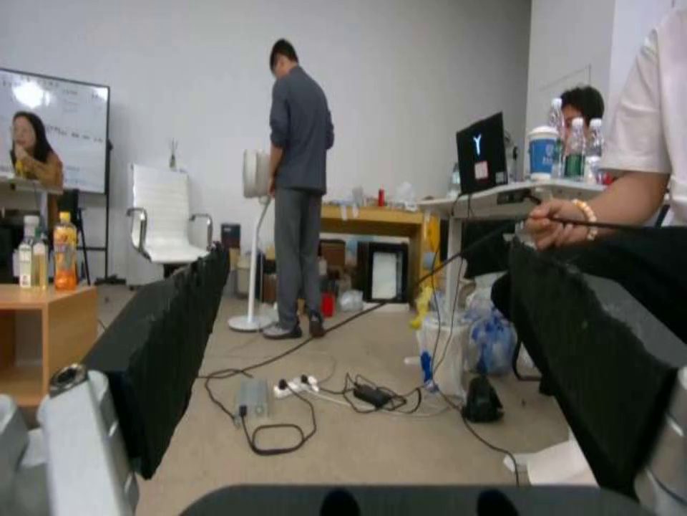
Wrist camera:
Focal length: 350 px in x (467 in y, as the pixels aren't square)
Prompt: Estimate the distance from the camera to the surface at (339, 340). A rough figure will do.
Response: approximately 2.4m

Prompt: Estimate the distance from the camera to the surface at (333, 203). A rough figure will do.
Response: approximately 3.3m

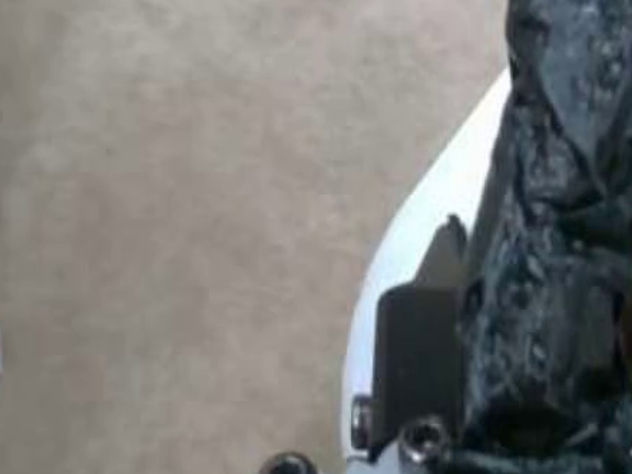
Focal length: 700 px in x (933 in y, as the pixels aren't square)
Prompt: Estimate the distance from the camera to the surface at (434, 6). A rough figure will do.
Response: approximately 0.7m

Prompt: Estimate the distance from the camera to the surface at (241, 275). A rough figure will do.
Response: approximately 0.5m

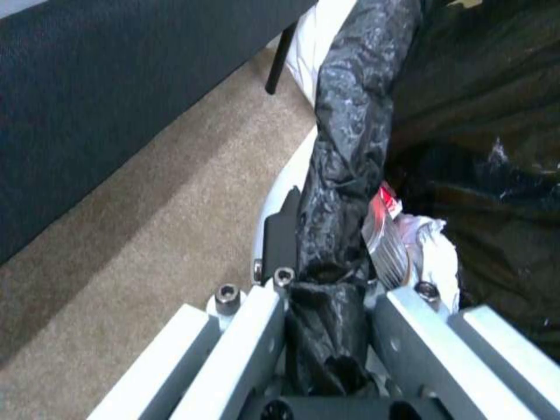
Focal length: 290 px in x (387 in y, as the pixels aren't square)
Prompt: Estimate the distance from the camera to the surface at (205, 244). A rough figure will do.
Response: approximately 0.5m

Prompt: Estimate the distance from the camera to the surface at (59, 403). A rough figure will do.
Response: approximately 0.4m

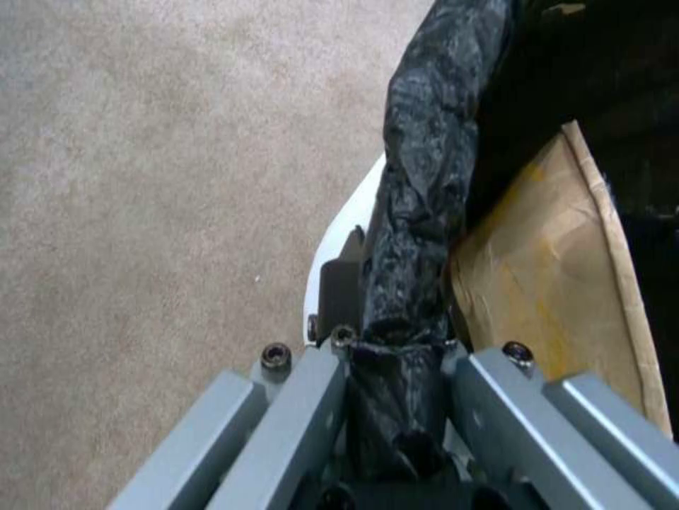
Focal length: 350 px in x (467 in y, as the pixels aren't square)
Prompt: Estimate the distance from the camera to the surface at (230, 95). A rough figure will do.
Response: approximately 0.6m

Prompt: Estimate the distance from the camera to the surface at (134, 27). A rough figure will do.
Response: approximately 0.6m

